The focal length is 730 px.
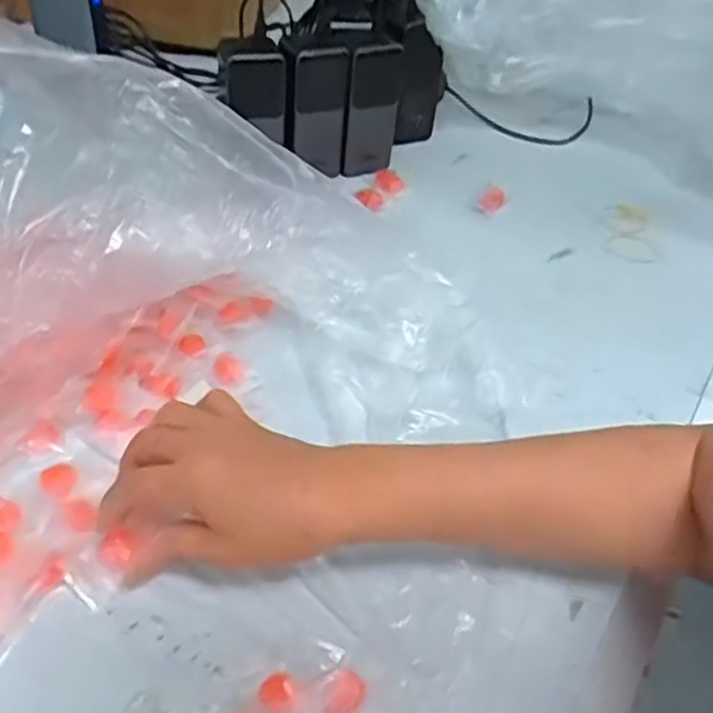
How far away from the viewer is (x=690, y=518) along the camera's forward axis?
1.218 ft

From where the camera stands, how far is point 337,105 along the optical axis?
2.395 feet

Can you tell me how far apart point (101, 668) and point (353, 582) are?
13.7cm

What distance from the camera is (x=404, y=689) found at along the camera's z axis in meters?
0.368

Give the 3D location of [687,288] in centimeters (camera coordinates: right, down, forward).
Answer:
(30.4, -6.2, 67.0)

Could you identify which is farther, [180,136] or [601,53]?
[601,53]

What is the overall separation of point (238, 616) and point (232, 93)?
0.488 meters

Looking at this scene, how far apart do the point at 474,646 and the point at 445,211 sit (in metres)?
0.479

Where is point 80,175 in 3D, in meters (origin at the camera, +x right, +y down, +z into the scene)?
(-0.143, -0.094, 0.378)

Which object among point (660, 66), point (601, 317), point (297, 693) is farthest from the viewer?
point (660, 66)

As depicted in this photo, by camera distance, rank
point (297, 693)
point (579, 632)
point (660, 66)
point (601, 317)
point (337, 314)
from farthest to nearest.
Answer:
point (660, 66)
point (601, 317)
point (337, 314)
point (579, 632)
point (297, 693)

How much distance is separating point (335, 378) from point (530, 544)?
18.8 centimetres

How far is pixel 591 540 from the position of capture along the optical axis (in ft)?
1.247

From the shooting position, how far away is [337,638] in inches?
15.26

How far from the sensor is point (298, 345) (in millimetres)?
556

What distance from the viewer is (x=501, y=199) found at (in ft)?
2.529

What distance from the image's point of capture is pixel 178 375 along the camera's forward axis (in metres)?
0.510

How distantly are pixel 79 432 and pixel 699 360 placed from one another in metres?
0.469

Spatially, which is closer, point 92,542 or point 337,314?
point 92,542

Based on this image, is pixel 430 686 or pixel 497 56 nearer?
pixel 430 686

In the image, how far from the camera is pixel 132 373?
49.5cm

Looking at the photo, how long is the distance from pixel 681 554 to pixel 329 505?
0.184 metres

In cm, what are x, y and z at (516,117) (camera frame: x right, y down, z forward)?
(20.8, -31.1, 95.1)
